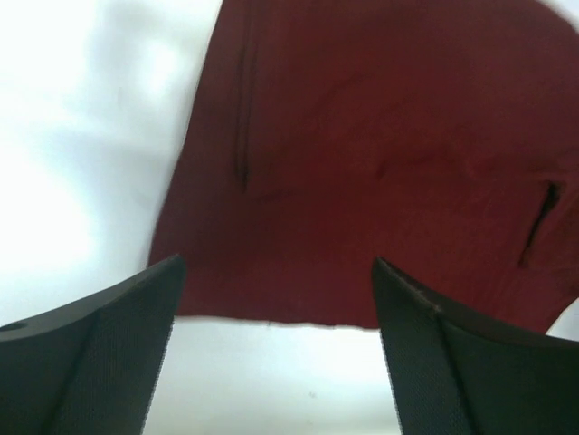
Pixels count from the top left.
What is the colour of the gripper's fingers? The gripper's fingers are black.
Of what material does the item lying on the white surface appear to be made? Fabric.
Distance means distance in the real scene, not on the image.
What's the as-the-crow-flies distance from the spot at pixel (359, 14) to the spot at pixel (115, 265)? Roughly 21.6 centimeters
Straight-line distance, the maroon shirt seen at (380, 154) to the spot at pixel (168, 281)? Roughly 18.9 centimeters
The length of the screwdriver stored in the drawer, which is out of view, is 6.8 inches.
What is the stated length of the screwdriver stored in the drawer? The stated length of the screwdriver is 6.8 inches.
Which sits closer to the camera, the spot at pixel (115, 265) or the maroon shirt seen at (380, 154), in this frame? The spot at pixel (115, 265)
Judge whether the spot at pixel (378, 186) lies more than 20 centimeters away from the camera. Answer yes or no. Yes
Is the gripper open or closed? It is open.
